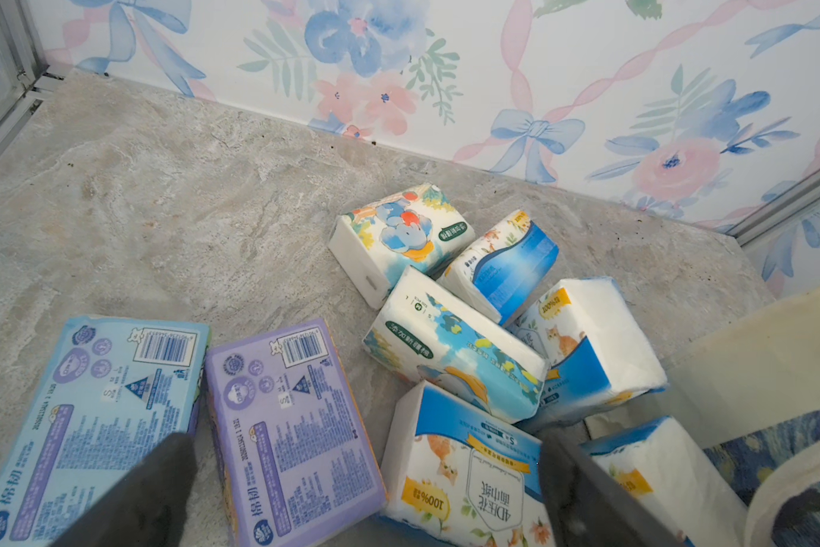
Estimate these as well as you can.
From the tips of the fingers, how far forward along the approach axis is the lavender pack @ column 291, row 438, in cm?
Along where the gripper points, the separation between its tips and the lavender pack @ column 291, row 438 is 12.2 centimeters.
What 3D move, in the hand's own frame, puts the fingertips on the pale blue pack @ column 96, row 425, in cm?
In the end effector's own frame, reaching the pale blue pack @ column 96, row 425 takes a move of 16.9 centimeters to the left, 13.1 centimeters down and 10.6 centimeters forward.
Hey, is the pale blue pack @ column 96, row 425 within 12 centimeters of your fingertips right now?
No
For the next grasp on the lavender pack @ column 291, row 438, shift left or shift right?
For alignment with the lavender pack @ column 291, row 438, the direction of travel is left.
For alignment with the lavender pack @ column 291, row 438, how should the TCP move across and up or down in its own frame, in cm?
In the gripper's own frame, pointing the fingers straight at the lavender pack @ column 291, row 438 calls for a shift of 5.3 centimeters to the left and 16.5 centimeters down.
